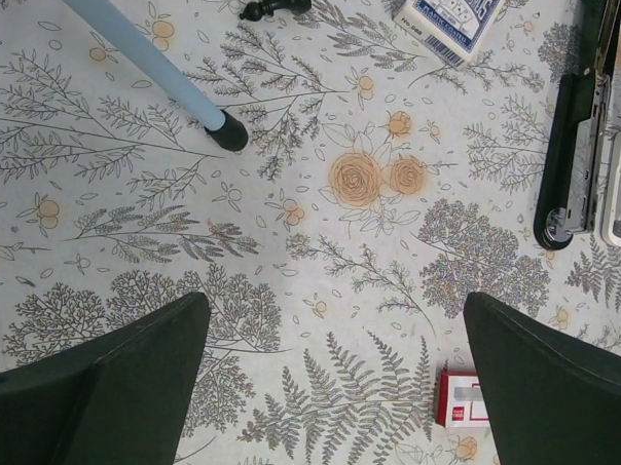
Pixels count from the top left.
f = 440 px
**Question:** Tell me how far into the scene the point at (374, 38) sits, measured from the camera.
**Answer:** The point at (374, 38) is at a depth of 33 centimeters.

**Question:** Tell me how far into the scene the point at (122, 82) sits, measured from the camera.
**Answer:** The point at (122, 82) is at a depth of 28 centimeters.

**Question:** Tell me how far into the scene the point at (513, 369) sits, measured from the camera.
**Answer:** The point at (513, 369) is at a depth of 10 centimeters.

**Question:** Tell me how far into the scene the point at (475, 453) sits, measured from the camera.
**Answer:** The point at (475, 453) is at a depth of 33 centimeters.

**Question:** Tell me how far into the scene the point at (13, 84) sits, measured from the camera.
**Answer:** The point at (13, 84) is at a depth of 27 centimeters.

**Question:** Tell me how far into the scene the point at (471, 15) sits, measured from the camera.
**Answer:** The point at (471, 15) is at a depth of 33 centimeters.

